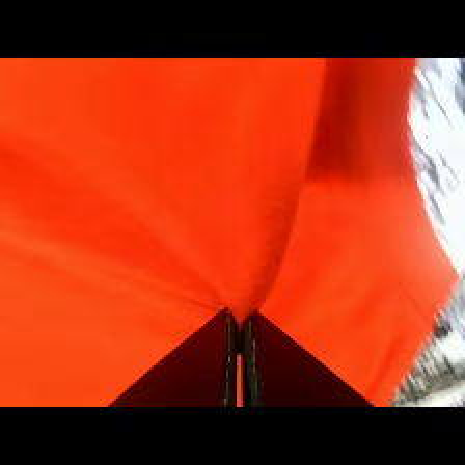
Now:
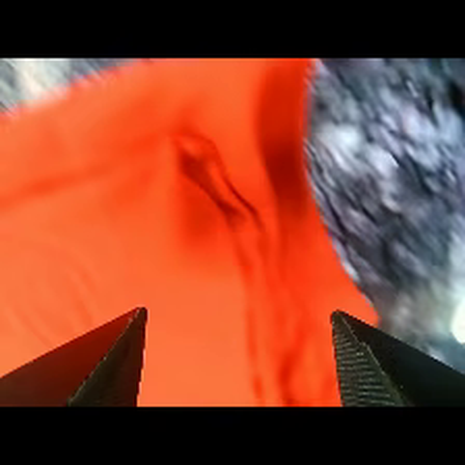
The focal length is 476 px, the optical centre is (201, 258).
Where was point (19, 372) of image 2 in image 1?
on the gripper
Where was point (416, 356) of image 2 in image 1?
on the gripper
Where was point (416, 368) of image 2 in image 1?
on the gripper
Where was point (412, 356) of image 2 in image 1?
on the gripper
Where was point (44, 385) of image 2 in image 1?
on the gripper
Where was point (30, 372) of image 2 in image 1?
on the gripper
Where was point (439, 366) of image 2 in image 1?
on the gripper
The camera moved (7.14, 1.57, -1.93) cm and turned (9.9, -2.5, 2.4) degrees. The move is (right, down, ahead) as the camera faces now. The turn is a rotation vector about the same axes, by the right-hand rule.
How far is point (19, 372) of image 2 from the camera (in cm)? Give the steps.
Match in image 1: it moves with the camera, so can't triangulate
Depth by eye ≈ 11.9 cm
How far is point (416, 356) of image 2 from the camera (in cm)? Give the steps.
Match in image 1: it moves with the camera, so can't triangulate
Depth by eye ≈ 13.1 cm
